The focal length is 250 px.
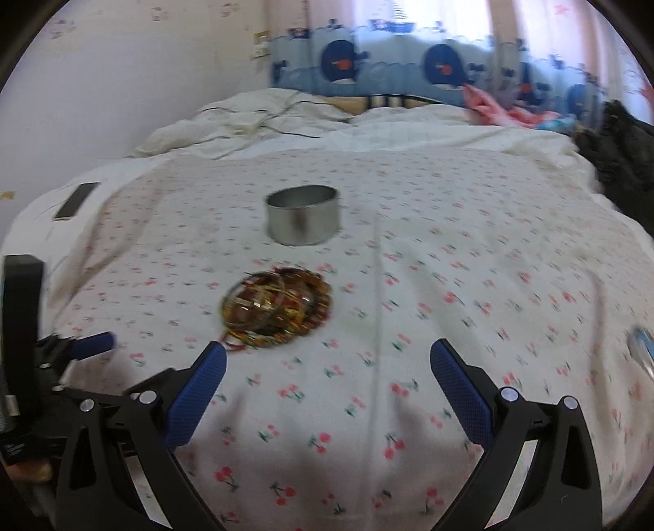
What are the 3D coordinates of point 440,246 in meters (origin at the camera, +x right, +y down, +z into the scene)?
(0.132, -0.032, 0.276)

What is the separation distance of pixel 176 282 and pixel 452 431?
0.325 meters

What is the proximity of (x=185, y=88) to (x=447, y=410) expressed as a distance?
127.6 centimetres

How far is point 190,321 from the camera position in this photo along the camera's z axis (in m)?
0.223

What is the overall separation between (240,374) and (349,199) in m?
0.315

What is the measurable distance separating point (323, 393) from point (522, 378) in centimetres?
14.6

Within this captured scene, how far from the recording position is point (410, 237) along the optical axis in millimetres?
292

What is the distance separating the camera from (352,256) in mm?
286

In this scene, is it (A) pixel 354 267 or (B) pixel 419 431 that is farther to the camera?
(A) pixel 354 267

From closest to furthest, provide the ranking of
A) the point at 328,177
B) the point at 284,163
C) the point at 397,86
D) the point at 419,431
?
the point at 419,431 < the point at 328,177 < the point at 284,163 < the point at 397,86

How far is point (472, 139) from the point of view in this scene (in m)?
0.585

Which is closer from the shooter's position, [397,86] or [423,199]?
[423,199]

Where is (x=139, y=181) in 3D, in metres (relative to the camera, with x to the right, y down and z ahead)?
(-0.441, -0.216, 0.438)

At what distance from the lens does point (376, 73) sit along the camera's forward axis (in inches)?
33.17

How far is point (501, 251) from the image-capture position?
0.253 m

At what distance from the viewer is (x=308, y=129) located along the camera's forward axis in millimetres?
792

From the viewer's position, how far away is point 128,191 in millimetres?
404

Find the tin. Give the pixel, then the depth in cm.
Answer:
[303, 220], 29.0 cm
